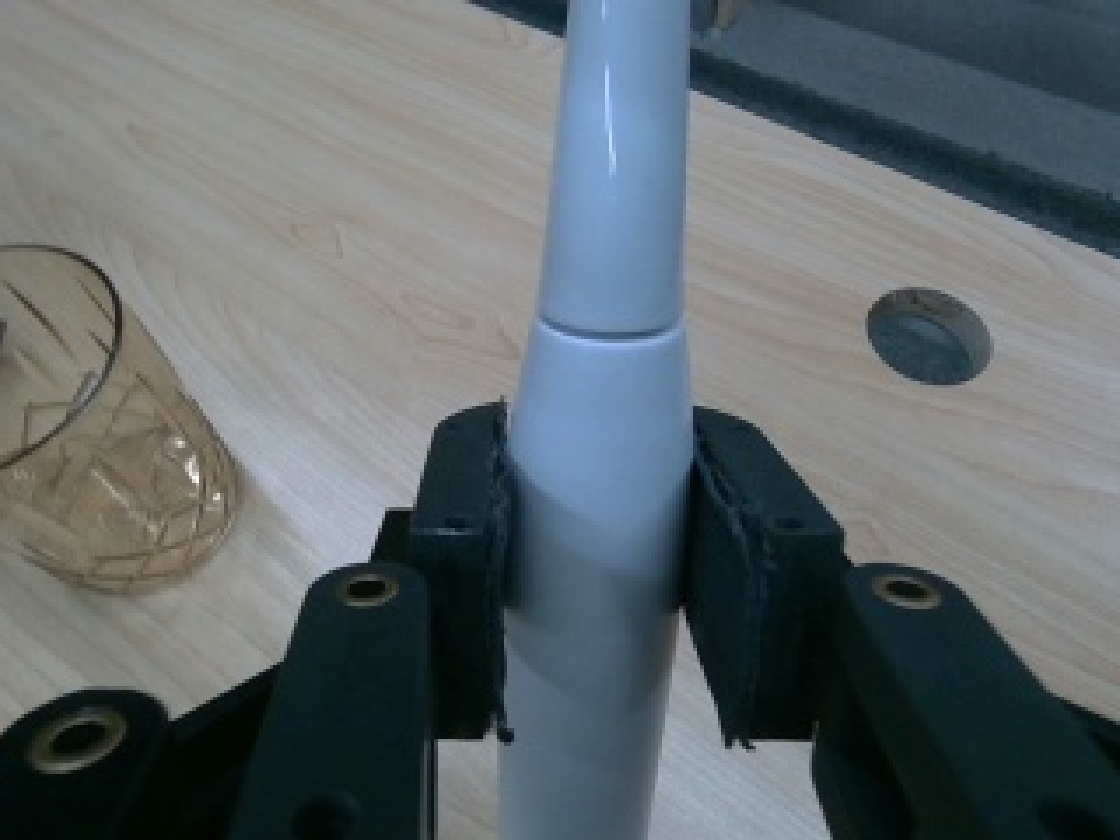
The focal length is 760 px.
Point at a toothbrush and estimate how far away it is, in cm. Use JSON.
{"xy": [596, 435], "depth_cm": 8.2}
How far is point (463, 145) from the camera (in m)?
0.38
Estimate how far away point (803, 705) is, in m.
0.08
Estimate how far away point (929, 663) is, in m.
0.06
